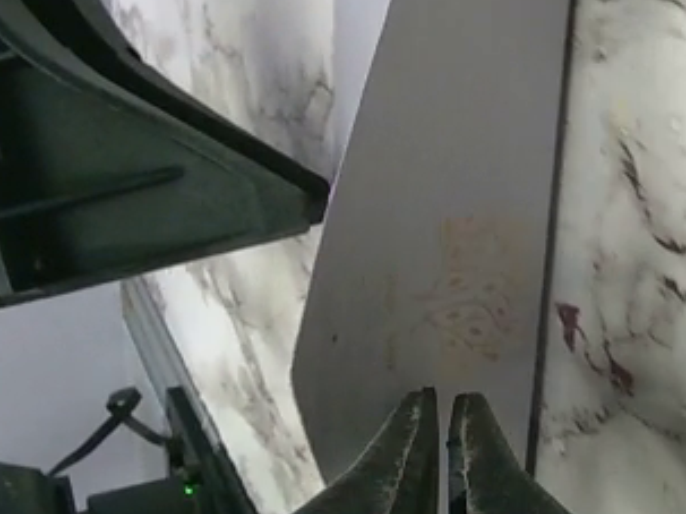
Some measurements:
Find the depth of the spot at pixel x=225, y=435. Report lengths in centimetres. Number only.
47.0
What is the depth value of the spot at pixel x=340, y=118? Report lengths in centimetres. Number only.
25.6
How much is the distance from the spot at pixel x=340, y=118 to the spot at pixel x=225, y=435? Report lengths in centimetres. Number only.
25.8
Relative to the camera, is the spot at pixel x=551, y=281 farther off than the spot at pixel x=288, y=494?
no
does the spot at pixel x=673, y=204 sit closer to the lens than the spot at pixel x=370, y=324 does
yes
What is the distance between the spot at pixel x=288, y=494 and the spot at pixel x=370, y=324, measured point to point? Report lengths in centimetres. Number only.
23.8
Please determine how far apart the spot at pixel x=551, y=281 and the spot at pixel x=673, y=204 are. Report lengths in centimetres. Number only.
3.9
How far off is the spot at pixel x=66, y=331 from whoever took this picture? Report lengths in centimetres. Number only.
75.6
